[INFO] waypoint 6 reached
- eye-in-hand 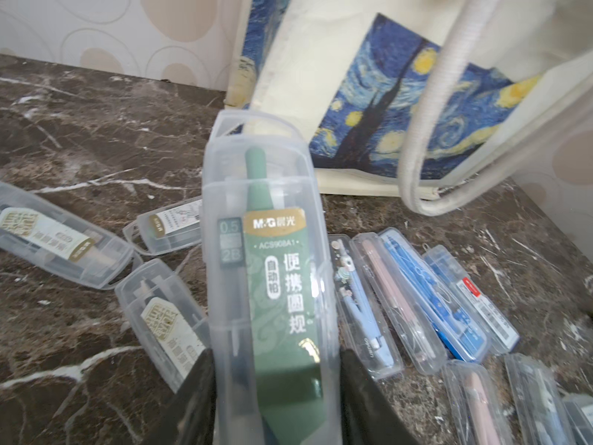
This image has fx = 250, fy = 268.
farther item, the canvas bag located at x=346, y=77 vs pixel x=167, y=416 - the canvas bag located at x=346, y=77
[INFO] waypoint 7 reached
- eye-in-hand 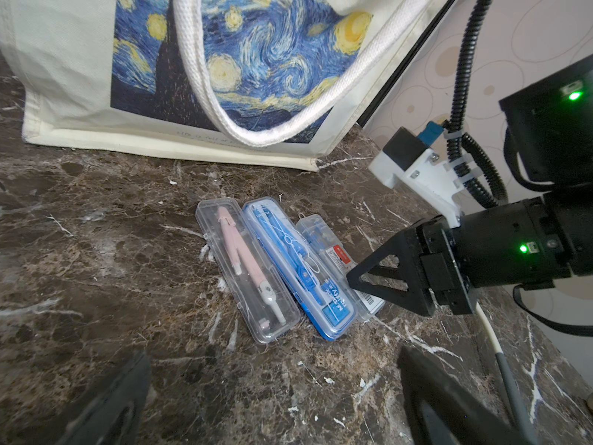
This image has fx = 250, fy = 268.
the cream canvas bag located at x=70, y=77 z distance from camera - 171 mm
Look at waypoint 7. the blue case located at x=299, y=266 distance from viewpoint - 254 mm
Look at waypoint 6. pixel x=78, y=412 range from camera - 149 mm
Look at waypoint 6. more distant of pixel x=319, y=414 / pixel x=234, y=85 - pixel x=234, y=85
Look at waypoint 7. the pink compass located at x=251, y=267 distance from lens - 227 mm
